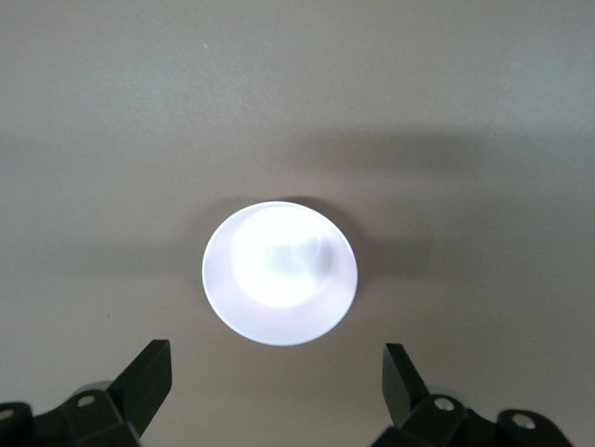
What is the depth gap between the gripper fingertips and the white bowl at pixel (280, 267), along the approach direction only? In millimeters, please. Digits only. 156
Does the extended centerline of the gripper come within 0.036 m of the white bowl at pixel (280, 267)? yes
